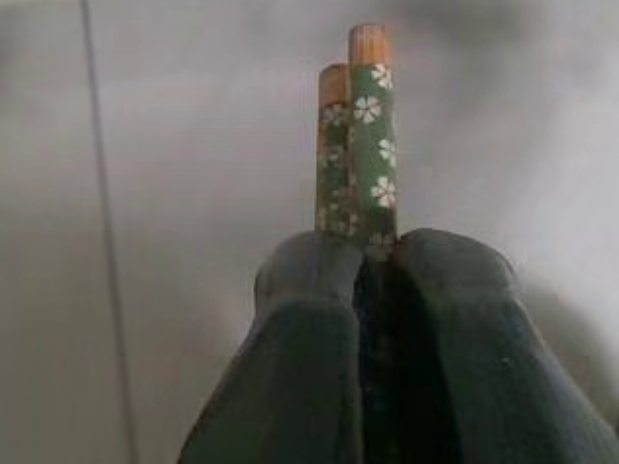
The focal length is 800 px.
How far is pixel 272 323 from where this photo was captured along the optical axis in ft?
0.243

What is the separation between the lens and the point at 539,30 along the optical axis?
71.1 cm

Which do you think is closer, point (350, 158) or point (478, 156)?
point (350, 158)

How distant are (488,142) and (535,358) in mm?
659

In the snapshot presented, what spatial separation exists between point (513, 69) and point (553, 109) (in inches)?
1.98

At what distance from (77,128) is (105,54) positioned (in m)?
0.070

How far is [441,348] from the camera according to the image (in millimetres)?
70

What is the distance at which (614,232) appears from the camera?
0.711m

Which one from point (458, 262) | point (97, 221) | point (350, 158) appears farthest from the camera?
point (97, 221)

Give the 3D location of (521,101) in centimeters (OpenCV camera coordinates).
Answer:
(19.1, -11.7, 70.9)

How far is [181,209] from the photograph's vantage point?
27.08 inches

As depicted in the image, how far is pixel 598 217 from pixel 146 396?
42.8 centimetres

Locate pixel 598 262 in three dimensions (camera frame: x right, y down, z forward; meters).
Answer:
(0.258, 0.027, 0.709)

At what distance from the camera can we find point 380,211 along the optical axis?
0.363 ft

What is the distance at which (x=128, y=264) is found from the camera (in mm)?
685

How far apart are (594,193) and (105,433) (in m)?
0.477

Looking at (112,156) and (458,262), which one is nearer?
(458,262)

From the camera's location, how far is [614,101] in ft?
2.343

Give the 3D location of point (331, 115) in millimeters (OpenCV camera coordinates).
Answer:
(3, -19, 128)

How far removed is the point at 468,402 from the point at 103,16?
2.246 ft

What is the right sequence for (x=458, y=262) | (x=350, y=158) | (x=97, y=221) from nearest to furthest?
(x=458, y=262)
(x=350, y=158)
(x=97, y=221)

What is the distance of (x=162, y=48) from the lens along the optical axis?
0.690 meters

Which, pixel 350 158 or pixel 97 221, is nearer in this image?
pixel 350 158
